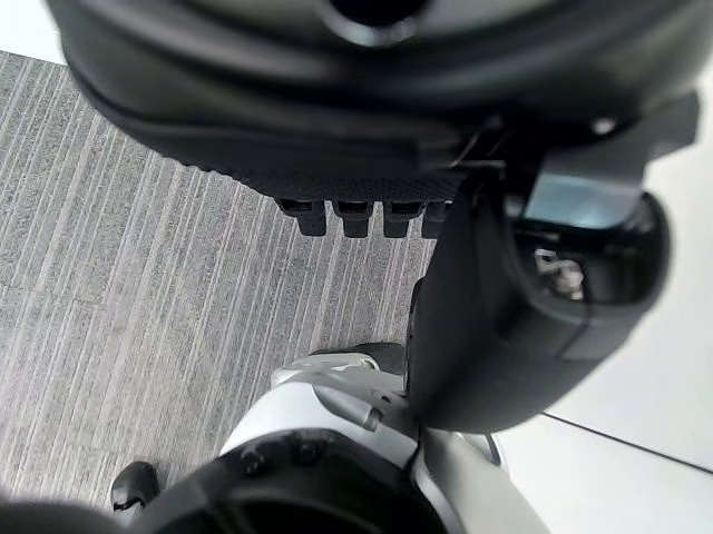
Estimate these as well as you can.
Prompt: what is distance between point <101, 366> and point <436, 503>
Report lengths in centimetres.
Response: Around 68.3 centimeters

Prompt: Work out which of point <172, 335> and point <468, 257> is closer to the camera.
Response: Point <468, 257>

Prompt: Is point <665, 334> in excess of 18 centimeters from the lens?
Response: Yes

